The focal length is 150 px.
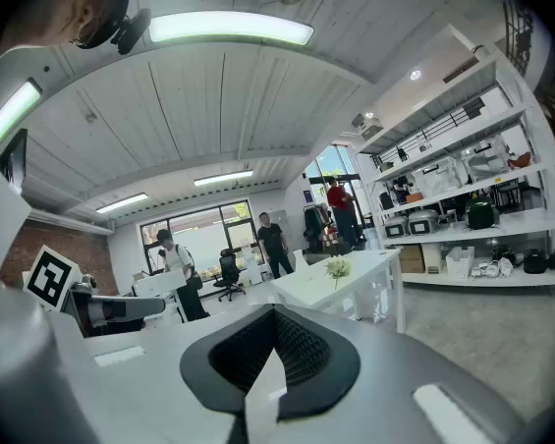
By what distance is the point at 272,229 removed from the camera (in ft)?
9.434

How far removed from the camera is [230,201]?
4.591 meters

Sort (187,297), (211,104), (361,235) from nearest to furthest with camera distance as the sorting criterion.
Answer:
(211,104) < (187,297) < (361,235)

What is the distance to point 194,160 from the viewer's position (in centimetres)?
236.9

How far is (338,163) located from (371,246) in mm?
4869

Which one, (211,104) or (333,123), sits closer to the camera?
(211,104)

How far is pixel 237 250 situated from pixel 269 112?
3732mm

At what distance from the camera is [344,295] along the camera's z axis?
2.122ft

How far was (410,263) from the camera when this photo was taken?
54.42 inches

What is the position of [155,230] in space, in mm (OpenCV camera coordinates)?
(-3725, 212, 3781)

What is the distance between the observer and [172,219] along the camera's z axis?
400.6 cm

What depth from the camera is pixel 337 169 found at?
6.410 metres

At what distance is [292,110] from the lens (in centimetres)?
203.8

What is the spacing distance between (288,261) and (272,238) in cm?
57.3

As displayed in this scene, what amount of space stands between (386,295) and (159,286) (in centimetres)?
289.7

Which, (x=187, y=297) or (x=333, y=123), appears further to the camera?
(x=333, y=123)

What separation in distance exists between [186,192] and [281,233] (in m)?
2.744

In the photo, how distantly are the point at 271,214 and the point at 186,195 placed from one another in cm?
249.2

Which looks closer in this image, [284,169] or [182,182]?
[182,182]

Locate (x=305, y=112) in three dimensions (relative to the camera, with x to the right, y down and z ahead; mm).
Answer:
(471, -1807, 2143)

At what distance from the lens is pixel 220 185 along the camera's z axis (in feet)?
12.757

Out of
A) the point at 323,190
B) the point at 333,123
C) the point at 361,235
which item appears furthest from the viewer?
the point at 323,190

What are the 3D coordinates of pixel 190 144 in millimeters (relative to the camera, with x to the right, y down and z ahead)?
(-1397, -1262, 2059)
